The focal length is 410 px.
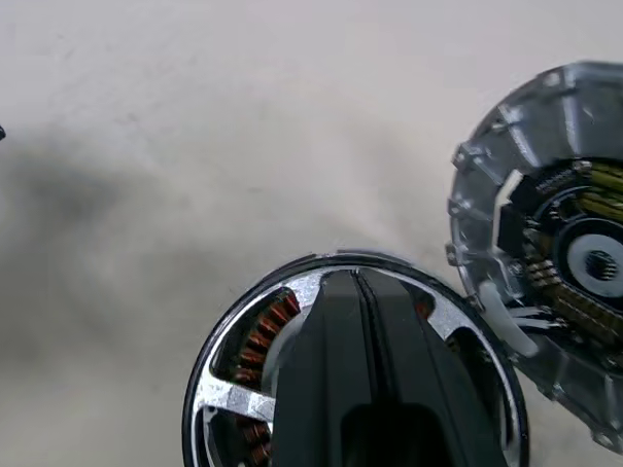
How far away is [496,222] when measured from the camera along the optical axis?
0.113 metres

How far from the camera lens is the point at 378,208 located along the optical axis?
18.7 cm

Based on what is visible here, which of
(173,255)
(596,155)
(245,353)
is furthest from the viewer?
(173,255)

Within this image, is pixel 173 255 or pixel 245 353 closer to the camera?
pixel 245 353

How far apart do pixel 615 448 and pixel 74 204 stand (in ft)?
0.701

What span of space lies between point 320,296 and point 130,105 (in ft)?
0.635

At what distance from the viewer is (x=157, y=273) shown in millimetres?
170

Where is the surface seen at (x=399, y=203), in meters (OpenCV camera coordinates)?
(0.040, -0.014, 0.188)

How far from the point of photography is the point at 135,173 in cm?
19.7

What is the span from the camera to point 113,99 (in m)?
0.226

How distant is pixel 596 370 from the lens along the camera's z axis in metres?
0.098

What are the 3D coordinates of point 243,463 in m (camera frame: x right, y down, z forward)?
(-0.019, 0.064, 0.111)

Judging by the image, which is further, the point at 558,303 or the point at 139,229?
the point at 139,229

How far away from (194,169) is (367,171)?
3.31 inches

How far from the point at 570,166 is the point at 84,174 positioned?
20.0 centimetres

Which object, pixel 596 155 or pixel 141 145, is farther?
pixel 141 145

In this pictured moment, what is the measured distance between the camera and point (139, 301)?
16.3 cm

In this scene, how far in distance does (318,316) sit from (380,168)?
13.6 cm

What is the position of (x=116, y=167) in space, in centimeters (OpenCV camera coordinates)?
(-9.6, -3.3, 19.9)

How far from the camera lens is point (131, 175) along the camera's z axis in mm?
197

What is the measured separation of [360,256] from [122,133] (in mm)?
154

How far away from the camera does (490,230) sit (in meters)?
0.116

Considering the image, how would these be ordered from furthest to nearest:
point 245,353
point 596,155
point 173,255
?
point 173,255 > point 245,353 > point 596,155
